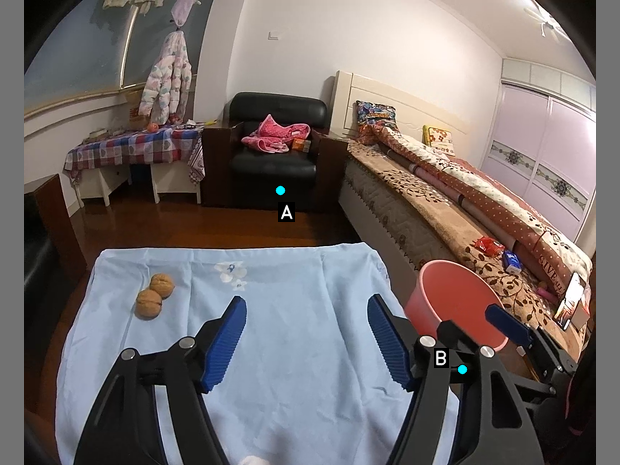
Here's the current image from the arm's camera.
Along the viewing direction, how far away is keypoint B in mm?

61 millimeters

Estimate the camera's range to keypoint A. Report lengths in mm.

1382 millimeters

